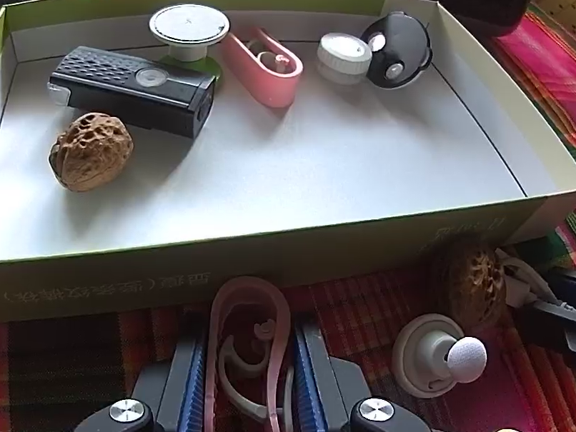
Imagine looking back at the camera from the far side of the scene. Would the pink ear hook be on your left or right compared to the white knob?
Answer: right
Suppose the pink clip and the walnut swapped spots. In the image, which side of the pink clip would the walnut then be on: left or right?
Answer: right
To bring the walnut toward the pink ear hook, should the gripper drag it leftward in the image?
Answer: no
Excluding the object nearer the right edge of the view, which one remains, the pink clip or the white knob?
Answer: the pink clip
